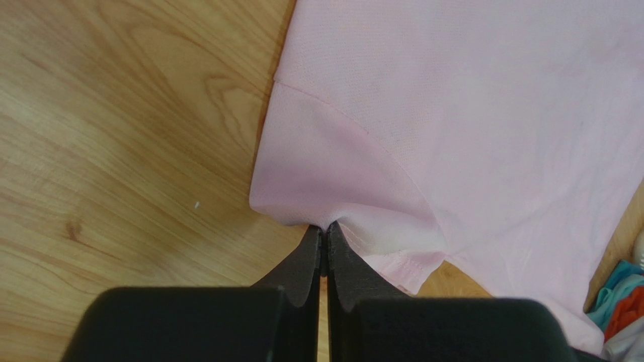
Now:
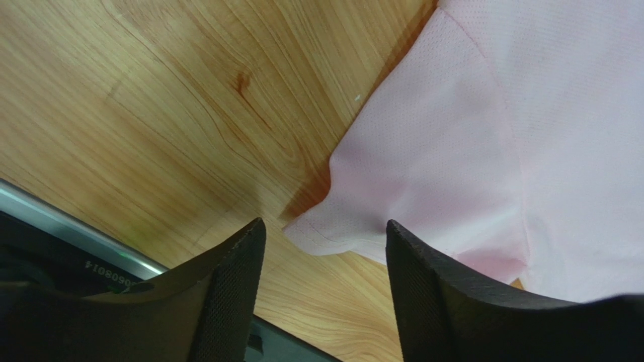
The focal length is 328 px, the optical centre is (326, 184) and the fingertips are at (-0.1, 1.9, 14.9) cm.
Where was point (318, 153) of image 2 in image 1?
[179, 262]
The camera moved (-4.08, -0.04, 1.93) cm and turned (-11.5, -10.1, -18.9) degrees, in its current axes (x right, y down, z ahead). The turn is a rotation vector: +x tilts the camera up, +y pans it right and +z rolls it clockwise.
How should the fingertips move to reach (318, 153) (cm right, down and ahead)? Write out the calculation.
In image 1: (179, 262)
Lens distortion: small
Corrected for the turn = (179, 262) rotated by (11.5, 10.1, 18.9) degrees = (239, 155)
Shift in x = 239 − 318 = -79 px
Pixels from centre = 239 − 326 = -87 px
Depth = (focal length × move right − pixels from centre × move ahead) ÷ shift = (328 × (-4.08) − (-87) × 1.93) ÷ (-79) = (-1338.24 − (-167.91)) ÷ (-79) = -1170.33 ÷ (-79) = 14.8 cm
Right of the camera = (x − centre x) × depth ÷ focal length = (318 − 326) × 14.8 ÷ 328 = -0.4 cm
Down from the camera = (y − centre y) × depth ÷ focal length = (153 − 184) × 14.8 ÷ 328 = -1.4 cm
From the fingertips = (right, down, depth) − fingertips = (-0.4, -1.4, 14.8) − (-0.1, 1.9, 14.9) = (-0.3, -3.3, -0.1) cm
Is that point where the fingertips would close? no
